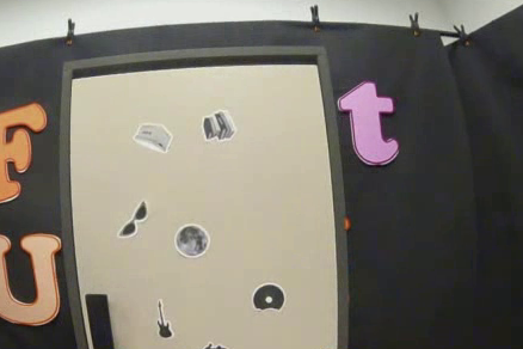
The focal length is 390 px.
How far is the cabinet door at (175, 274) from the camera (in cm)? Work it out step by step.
True size ≈ 36.0 cm
Endpoints: (76, 280), (346, 265)
Size in the image = √((346 − 76)² + (280 − 265)²) = 270 px
Depth = focal length × true size / size in the image = 390 × 36.0 / 270 = 52.0 cm
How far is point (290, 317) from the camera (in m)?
0.489
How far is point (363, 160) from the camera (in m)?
1.055
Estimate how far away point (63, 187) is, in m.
0.501
